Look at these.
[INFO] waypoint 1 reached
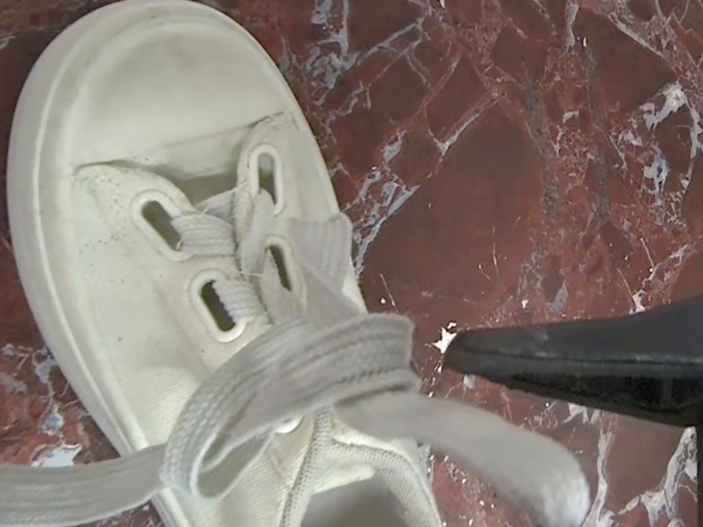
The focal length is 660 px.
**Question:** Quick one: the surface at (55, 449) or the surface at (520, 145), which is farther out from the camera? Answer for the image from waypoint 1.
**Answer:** the surface at (520, 145)

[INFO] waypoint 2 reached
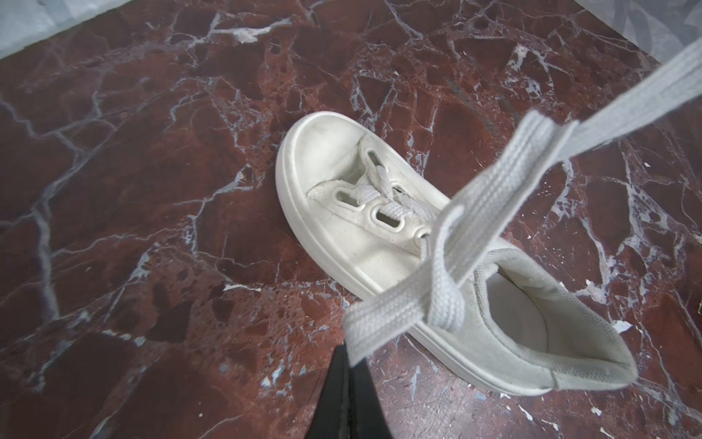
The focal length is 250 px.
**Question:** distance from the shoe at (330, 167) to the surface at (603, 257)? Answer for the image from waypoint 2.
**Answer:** 28.5 cm

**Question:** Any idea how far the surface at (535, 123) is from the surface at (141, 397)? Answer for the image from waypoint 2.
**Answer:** 25.2 cm

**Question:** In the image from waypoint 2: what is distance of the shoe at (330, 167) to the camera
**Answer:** 17.4 cm

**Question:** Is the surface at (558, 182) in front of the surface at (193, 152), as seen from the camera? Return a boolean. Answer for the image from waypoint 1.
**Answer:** false

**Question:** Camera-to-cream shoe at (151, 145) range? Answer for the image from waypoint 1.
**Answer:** 24.1 cm

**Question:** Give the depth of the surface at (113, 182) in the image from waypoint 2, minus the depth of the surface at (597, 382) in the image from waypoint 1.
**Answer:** 5.7 cm

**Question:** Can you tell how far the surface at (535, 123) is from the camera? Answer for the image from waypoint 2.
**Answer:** 8.3 cm

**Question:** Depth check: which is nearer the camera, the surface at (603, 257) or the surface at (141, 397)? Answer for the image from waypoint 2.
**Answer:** the surface at (141, 397)

